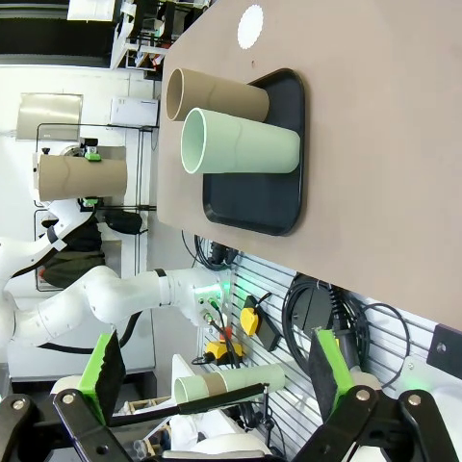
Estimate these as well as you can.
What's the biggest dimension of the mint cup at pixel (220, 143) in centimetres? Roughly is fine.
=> 17
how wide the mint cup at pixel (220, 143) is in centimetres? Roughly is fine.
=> 7
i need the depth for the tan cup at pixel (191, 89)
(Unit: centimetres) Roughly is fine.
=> 48
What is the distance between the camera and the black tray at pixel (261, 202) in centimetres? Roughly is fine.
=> 59
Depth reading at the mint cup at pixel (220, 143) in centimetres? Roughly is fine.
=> 42
